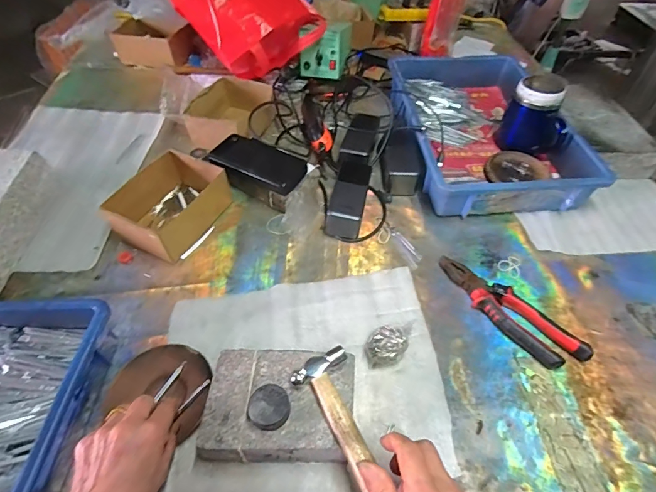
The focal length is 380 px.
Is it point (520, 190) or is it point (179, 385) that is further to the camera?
point (520, 190)

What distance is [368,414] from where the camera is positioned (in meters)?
0.429

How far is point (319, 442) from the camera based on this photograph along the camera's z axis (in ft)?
1.176

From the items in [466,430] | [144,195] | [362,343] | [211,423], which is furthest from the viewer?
[144,195]

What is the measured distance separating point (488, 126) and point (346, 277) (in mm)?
487

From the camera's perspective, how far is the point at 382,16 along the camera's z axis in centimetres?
99.1

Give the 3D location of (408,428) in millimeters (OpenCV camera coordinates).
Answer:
(90, 205, 418)

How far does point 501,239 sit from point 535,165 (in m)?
0.203

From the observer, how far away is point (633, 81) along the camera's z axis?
1.428 m

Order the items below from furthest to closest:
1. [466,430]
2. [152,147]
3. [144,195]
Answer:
[152,147] > [144,195] > [466,430]

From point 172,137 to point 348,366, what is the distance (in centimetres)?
61.1

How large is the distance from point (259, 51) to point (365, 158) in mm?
341

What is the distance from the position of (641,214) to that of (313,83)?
71.2cm

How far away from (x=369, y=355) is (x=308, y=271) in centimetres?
15.5

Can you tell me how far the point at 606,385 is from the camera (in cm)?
45.3

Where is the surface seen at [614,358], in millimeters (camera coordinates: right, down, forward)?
(372, 146, 476)

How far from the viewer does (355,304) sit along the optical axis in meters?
0.518

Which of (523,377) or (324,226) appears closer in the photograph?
(523,377)

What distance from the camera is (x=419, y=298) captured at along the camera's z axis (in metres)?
0.526

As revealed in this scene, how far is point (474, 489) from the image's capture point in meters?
0.385

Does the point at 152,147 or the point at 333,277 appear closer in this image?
the point at 333,277

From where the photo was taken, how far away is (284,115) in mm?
774

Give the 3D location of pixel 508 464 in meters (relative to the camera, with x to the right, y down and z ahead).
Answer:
(0.195, 0.236, 0.400)
